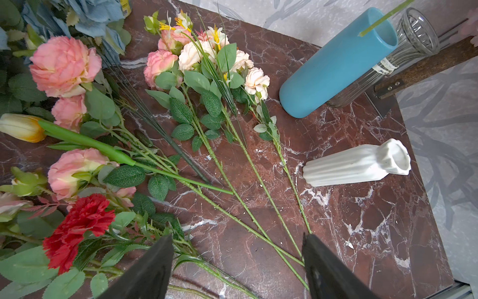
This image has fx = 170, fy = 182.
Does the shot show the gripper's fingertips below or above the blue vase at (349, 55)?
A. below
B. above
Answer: A
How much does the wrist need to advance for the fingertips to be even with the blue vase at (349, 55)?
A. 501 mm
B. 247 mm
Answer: B
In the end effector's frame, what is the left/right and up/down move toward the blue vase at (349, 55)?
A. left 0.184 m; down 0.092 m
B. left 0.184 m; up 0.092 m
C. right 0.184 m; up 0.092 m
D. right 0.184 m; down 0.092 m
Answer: C
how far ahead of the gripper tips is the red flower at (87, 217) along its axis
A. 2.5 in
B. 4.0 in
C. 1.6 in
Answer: A
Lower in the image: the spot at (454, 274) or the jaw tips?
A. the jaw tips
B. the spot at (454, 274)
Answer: B
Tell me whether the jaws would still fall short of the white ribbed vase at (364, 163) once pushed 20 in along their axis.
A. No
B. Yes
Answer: A
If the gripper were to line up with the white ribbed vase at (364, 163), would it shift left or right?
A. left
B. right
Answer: B
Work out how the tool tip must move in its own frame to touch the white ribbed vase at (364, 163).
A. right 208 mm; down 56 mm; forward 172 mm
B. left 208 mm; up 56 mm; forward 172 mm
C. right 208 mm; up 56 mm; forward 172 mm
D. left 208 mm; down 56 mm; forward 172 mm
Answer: A
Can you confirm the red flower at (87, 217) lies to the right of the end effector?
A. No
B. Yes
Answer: A
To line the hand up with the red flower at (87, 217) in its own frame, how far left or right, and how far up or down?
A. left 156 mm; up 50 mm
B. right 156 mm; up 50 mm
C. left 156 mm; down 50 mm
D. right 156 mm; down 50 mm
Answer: C
